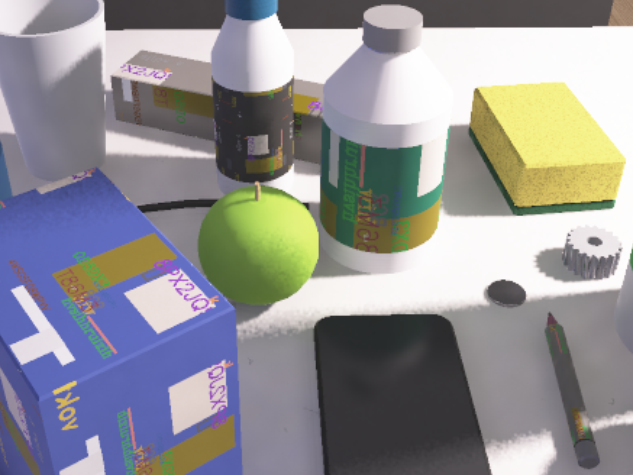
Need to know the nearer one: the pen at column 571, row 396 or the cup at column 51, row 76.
The pen.
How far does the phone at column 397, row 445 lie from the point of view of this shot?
398 millimetres.
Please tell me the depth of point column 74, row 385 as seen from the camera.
238 millimetres.
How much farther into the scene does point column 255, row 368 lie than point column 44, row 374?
203 millimetres.
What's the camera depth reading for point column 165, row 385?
261 millimetres.
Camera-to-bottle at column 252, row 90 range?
503 millimetres.
